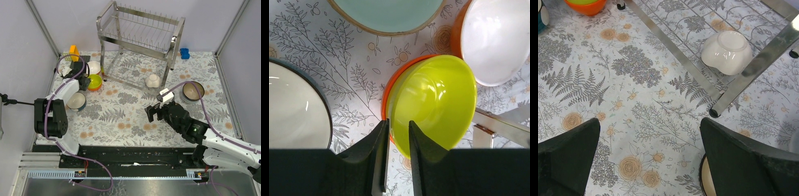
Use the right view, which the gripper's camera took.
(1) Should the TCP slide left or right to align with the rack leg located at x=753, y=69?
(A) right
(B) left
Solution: A
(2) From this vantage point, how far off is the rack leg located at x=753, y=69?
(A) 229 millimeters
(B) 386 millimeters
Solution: A
